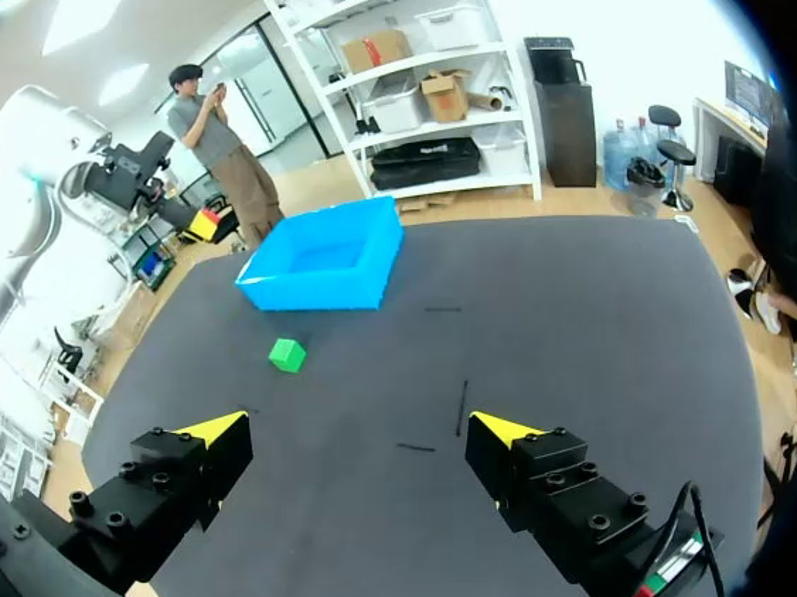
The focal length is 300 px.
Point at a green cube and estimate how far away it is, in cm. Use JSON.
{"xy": [288, 355], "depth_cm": 35.3}
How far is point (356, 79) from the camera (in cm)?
127.7
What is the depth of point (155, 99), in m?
2.631
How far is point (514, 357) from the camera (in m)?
0.271
